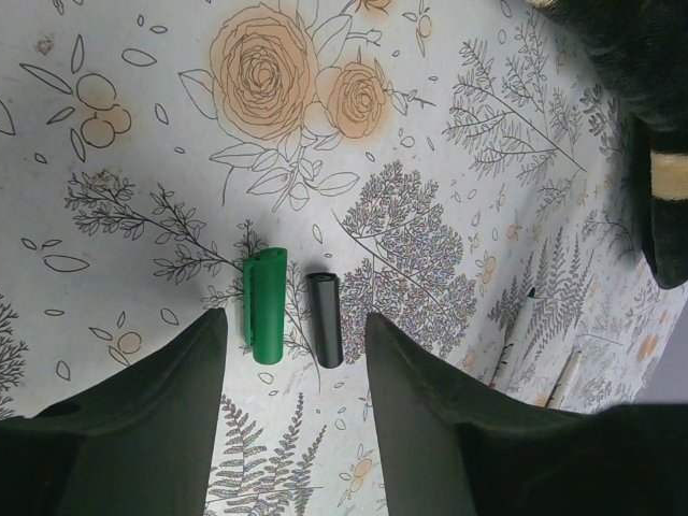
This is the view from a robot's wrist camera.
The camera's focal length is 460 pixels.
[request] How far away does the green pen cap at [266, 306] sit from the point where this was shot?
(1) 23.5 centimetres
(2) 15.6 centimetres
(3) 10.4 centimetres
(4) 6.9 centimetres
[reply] (2)
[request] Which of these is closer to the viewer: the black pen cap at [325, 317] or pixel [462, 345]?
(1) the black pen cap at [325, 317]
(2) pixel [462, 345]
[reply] (1)
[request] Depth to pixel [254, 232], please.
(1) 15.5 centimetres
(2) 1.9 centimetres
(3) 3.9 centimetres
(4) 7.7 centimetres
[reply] (1)
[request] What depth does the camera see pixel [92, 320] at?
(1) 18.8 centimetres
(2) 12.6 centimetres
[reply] (2)
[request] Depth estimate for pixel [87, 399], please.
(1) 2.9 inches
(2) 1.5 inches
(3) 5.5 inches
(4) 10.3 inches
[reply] (1)
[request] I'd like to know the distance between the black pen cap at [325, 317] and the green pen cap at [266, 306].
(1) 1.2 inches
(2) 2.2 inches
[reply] (1)
